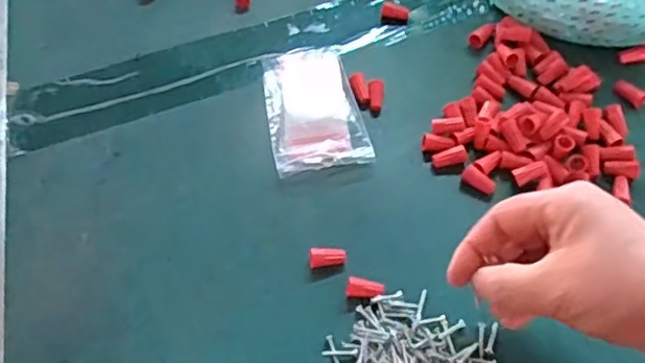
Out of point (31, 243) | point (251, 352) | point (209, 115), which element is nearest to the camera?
point (251, 352)

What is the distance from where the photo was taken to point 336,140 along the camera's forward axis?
463 mm

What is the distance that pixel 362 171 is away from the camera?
452 millimetres

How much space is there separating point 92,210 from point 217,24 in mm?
185

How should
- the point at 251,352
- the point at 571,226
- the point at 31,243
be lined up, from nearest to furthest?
the point at 571,226, the point at 251,352, the point at 31,243

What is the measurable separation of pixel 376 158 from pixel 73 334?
0.223 meters

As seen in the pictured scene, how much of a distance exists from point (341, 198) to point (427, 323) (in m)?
0.099

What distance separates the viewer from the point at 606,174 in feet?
1.488

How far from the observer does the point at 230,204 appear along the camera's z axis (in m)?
0.445

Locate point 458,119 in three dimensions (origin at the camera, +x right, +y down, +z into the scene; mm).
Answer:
(96, -44, 472)

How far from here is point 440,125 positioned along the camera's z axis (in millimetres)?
471

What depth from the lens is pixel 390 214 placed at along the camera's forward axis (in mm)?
439

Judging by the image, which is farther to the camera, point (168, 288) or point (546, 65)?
point (546, 65)

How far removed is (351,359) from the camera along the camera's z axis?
1.279ft

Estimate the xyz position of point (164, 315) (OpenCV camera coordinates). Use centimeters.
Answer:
(-9.6, 8.2, 40.8)

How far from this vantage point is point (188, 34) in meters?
0.534

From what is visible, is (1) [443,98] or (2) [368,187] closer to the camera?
(2) [368,187]

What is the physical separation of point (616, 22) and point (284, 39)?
24.5 cm

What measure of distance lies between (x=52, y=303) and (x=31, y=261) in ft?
0.114

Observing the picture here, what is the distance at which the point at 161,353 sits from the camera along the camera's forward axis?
0.398 meters

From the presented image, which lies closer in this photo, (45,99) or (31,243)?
(31,243)

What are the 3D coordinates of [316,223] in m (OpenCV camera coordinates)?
(-0.004, 0.028, 0.438)

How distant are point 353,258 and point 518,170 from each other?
0.128 meters
